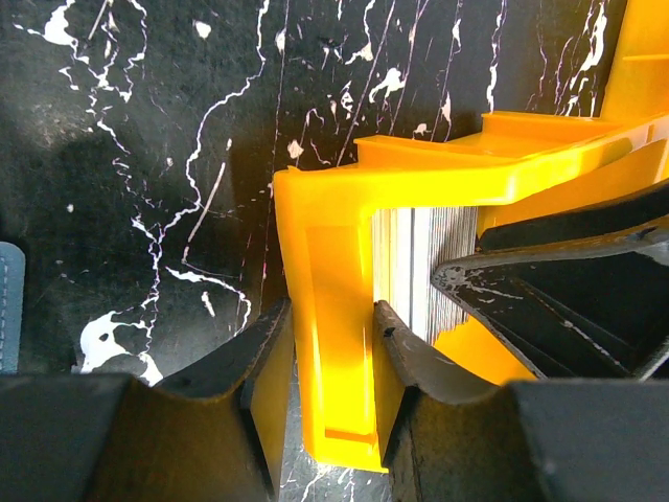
| Euclidean the point at (4,314)–the point at (260,207) (centimeters) | 8.1 |
| camera-to-point at (260,207) distance (centimeters) | 15.0 |
| greater camera distance (the point at (541,322), the point at (4,314)) | point at (541,322) |
| depth to the point at (108,219) (centimeters) | 11.8 |
